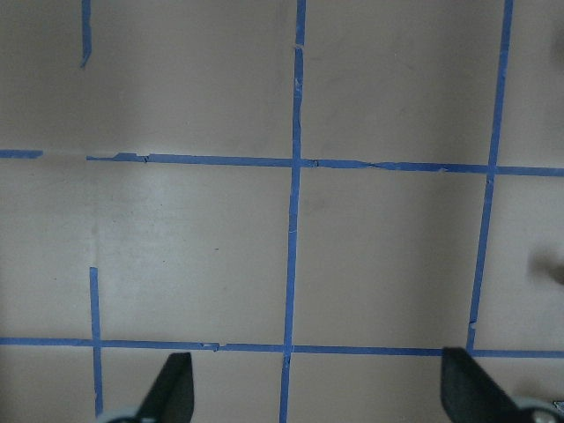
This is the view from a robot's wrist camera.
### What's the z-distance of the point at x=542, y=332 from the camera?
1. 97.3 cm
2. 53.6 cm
2

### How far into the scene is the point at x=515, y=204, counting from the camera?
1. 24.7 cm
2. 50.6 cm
2

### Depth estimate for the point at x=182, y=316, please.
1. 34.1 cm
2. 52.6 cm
2

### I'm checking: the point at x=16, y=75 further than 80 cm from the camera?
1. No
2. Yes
1

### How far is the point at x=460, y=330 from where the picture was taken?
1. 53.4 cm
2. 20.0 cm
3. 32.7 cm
1

